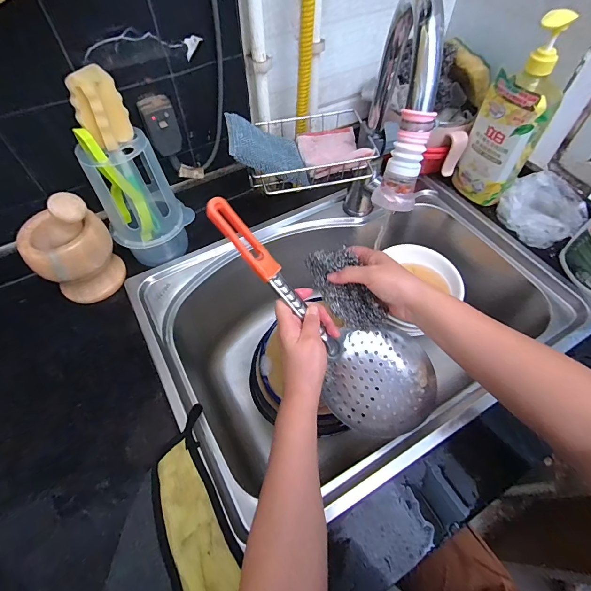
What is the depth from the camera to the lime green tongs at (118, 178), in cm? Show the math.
Edges: (81, 127), (147, 241)
Actual size parallel to the image plane ~ 17.4 cm
Size in pixels = sqrt((147 - 81)**2 + (241 - 127)**2) = 132 px
Focal length ~ 350 px
Depth = focal length * actual size / size in pixels = 350 * 17.4 / 132 = 46.1 cm
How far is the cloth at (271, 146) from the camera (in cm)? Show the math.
Edges: (224, 113), (309, 184)
Actual size parallel to the image plane ~ 14.8 cm
Size in pixels = sqrt((309 - 224)**2 + (184 - 113)**2) = 111 px
Depth = focal length * actual size / size in pixels = 350 * 14.8 / 111 = 46.7 cm
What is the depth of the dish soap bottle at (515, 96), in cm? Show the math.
Edges: (569, 8), (468, 200)
Actual size parallel to the image plane ~ 33.1 cm
Size in pixels = sqrt((569 - 468)**2 + (200 - 8)**2) = 217 px
Depth = focal length * actual size / size in pixels = 350 * 33.1 / 217 = 53.4 cm
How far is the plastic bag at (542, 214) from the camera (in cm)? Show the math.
Edges: (515, 180), (573, 235)
Actual size parallel to the image plane ~ 13.2 cm
Size in pixels = sqrt((573 - 515)**2 + (235 - 180)**2) = 80 px
Depth = focal length * actual size / size in pixels = 350 * 13.2 / 80 = 57.8 cm
